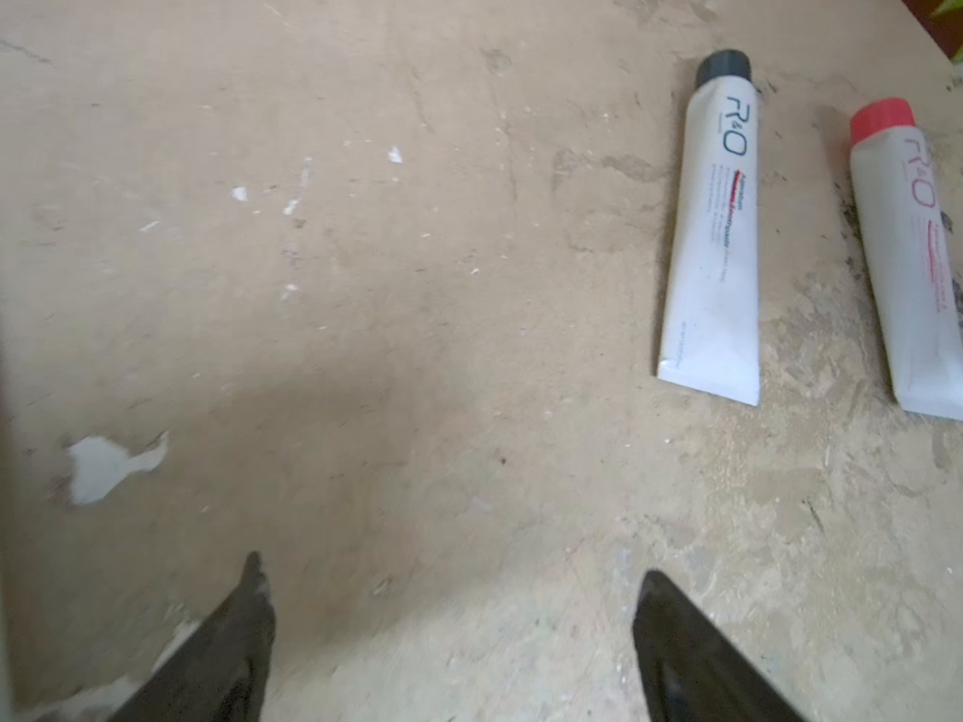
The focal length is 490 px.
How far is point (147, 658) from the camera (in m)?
0.15
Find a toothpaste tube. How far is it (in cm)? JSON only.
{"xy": [711, 291], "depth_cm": 22.4}
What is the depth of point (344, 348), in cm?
19.7
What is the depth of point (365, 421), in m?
0.19
